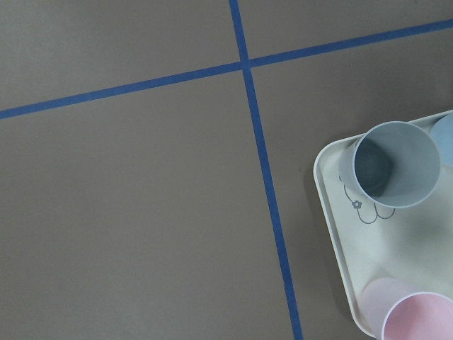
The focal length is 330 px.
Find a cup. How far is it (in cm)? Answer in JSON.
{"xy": [391, 166], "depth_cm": 36.0}
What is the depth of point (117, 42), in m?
0.390
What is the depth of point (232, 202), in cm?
37.9
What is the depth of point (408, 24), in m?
0.376
